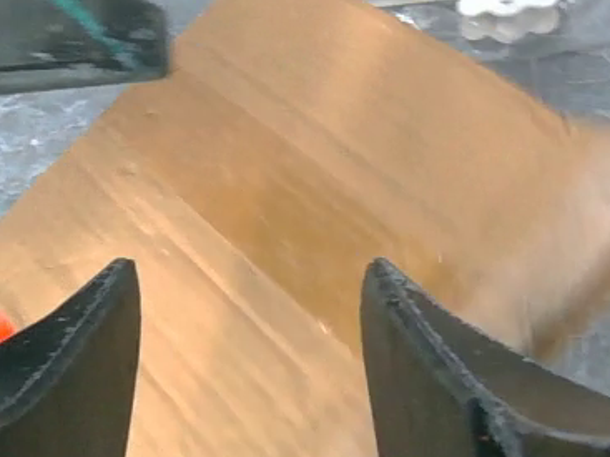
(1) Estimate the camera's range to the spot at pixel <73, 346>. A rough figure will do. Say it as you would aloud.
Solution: Ten centimetres.
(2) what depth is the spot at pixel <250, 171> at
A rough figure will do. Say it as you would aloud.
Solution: Twenty-six centimetres.
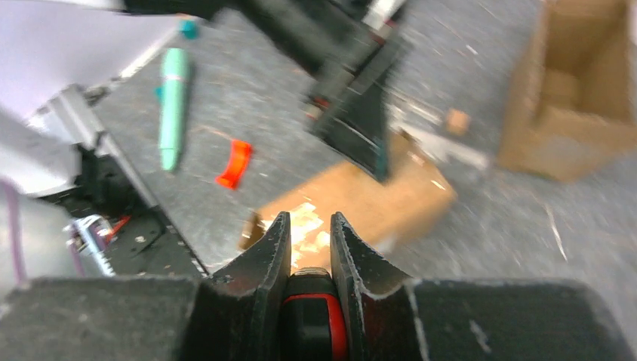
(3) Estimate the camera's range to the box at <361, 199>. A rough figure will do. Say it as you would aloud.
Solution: Twenty-nine centimetres.
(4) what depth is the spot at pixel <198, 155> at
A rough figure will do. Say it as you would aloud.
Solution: Fifty-six centimetres.
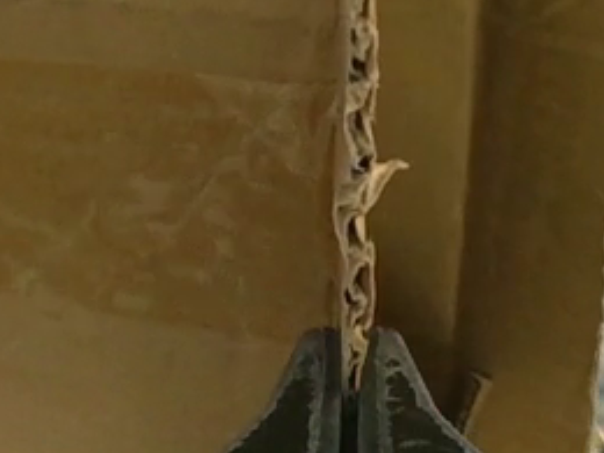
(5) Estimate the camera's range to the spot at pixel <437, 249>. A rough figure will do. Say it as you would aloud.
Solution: Twenty-two centimetres.
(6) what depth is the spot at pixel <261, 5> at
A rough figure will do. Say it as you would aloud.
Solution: Fifteen centimetres.
